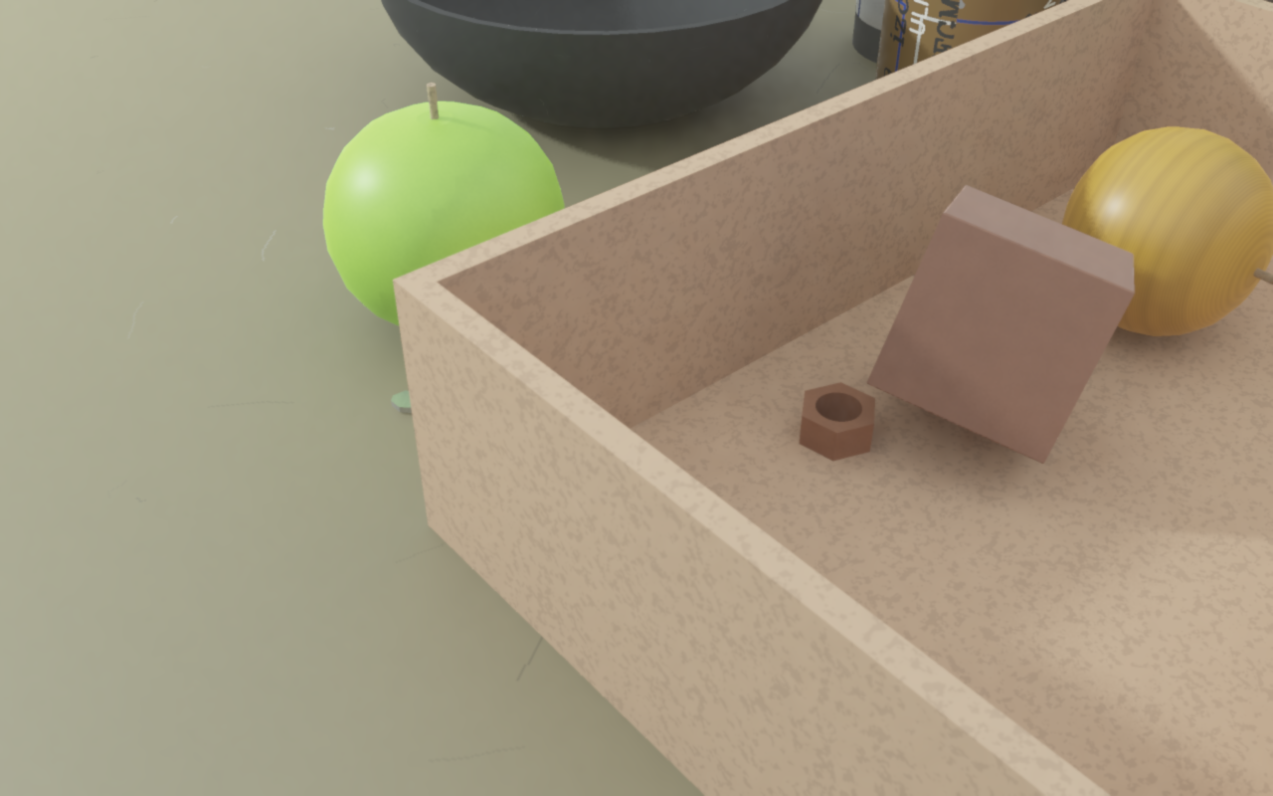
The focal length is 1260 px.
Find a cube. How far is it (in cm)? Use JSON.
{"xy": [1004, 322], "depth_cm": 30.8}
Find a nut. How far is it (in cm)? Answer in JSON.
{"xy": [837, 421], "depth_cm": 35.3}
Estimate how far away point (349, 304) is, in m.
0.404
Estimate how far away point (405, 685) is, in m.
0.285
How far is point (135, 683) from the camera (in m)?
0.285
